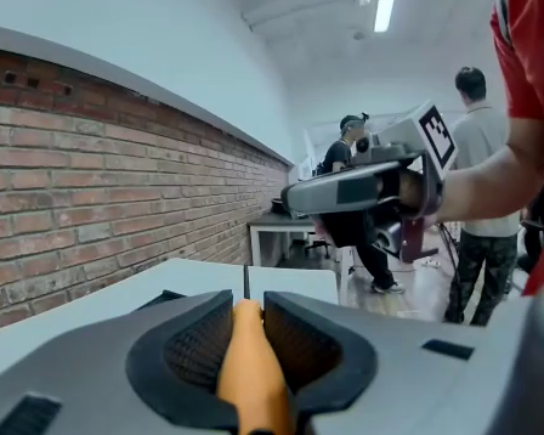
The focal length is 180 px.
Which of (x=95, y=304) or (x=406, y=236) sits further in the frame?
(x=95, y=304)

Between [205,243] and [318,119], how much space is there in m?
2.947

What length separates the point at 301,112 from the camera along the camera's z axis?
2998 millimetres

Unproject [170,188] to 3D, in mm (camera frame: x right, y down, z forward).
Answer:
(-469, -129, 764)

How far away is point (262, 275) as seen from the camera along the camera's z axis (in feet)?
1.798

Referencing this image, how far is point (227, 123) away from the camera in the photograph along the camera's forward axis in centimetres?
102.4

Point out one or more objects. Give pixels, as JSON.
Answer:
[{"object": "handle", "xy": [253, 378]}]

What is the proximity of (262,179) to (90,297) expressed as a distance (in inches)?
72.27

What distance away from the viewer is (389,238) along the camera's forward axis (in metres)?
0.177

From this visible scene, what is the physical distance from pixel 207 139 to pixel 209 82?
0.343 meters

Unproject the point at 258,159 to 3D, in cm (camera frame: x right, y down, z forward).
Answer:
(-14.1, -61.5, 188.8)

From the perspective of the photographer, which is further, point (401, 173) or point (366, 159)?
point (366, 159)

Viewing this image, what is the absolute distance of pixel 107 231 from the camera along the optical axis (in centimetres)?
47.7

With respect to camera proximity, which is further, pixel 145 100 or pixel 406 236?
pixel 145 100

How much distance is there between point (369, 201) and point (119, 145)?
0.767m

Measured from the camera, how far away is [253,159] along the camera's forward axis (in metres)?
1.748

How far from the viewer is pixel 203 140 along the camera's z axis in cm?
99.6

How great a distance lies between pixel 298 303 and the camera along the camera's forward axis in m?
0.094
